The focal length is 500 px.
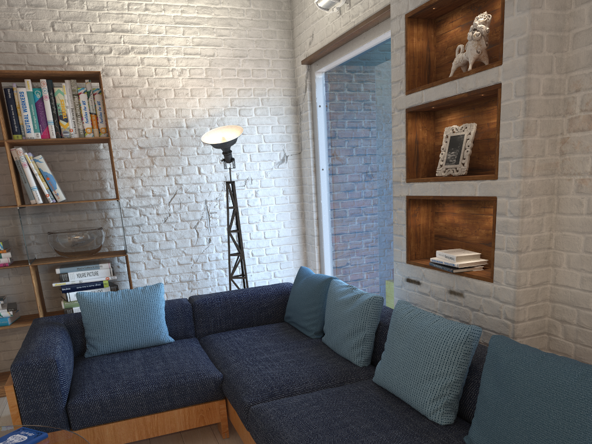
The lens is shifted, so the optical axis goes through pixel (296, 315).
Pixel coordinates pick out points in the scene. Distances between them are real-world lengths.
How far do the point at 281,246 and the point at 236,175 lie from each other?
0.74 metres

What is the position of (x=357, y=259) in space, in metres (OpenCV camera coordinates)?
(0.48, -0.44, 3.97)

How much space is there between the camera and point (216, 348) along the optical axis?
314cm

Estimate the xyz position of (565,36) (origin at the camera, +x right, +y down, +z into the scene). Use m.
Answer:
(1.02, -1.05, 1.90)

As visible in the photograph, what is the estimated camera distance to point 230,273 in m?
4.14

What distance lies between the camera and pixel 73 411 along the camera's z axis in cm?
250

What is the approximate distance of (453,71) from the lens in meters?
2.34

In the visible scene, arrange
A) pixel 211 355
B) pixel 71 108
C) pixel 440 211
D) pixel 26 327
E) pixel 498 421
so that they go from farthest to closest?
pixel 26 327 → pixel 71 108 → pixel 211 355 → pixel 440 211 → pixel 498 421

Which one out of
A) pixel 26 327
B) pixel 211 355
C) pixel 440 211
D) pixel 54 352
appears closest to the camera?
pixel 54 352

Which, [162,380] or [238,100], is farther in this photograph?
[238,100]

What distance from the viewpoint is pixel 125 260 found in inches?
163

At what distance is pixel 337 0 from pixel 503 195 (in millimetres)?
2041

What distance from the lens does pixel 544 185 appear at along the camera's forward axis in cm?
202

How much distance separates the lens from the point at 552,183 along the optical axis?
6.68ft

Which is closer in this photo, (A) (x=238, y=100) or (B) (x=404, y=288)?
(B) (x=404, y=288)

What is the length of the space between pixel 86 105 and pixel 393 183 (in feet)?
7.32

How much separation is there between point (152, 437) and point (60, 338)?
76 centimetres

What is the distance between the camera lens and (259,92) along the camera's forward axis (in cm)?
423

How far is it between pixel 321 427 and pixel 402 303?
72 cm

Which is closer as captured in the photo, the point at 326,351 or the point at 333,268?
the point at 326,351

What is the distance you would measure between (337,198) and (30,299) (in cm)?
257

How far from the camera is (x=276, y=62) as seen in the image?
4.23m

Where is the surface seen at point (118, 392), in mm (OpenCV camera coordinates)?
(-912, 393, 2593)
